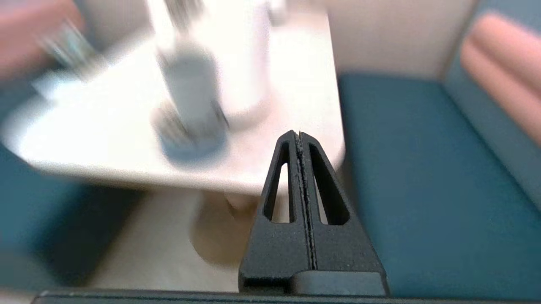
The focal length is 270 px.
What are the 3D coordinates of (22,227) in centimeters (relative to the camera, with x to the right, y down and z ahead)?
(-66.2, 19.7, 70.8)

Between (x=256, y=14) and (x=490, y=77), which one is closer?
(x=256, y=14)

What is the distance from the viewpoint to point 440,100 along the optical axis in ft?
4.005

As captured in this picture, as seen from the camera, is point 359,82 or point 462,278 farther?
point 359,82

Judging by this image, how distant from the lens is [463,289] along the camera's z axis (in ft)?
1.982

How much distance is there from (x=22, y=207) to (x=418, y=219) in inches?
43.32

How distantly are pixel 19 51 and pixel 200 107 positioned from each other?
113.7 centimetres

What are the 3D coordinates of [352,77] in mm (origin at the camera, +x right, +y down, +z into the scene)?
(409, -388, 1382)

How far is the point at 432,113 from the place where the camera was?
1.136 metres

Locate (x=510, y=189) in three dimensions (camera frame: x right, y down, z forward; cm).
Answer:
(74.0, 11.4, 83.1)

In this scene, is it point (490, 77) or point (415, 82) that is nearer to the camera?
point (490, 77)

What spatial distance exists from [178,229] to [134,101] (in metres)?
0.751

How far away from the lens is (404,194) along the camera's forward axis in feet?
2.645

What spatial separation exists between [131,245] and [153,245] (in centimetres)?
9.3

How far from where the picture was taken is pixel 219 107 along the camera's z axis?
48.4 centimetres

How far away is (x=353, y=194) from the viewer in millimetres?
910

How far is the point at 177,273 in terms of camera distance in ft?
3.469

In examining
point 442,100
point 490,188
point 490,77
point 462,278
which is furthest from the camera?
point 442,100

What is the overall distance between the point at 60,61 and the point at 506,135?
1.885 m

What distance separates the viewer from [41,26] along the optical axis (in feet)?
3.714

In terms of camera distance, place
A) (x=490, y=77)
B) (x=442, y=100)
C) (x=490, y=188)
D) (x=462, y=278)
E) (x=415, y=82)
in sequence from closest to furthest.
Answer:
(x=462, y=278)
(x=490, y=188)
(x=490, y=77)
(x=442, y=100)
(x=415, y=82)

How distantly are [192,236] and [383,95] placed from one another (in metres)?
1.075

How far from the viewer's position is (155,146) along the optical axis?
50.0cm
